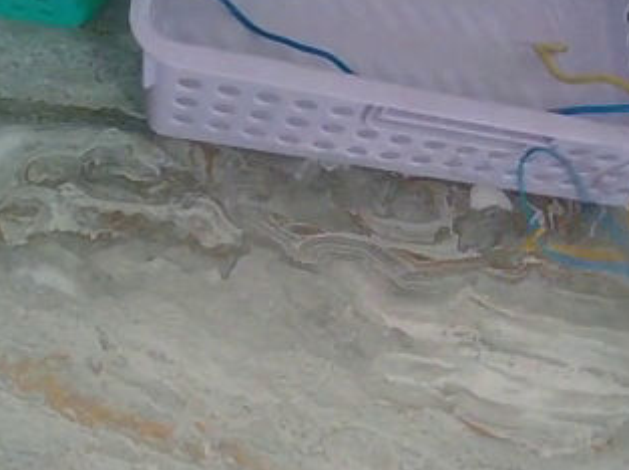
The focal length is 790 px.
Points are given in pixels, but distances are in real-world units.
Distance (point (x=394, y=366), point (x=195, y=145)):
12.9 cm
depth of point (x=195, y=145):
35.0 cm
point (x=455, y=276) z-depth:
35.9 cm
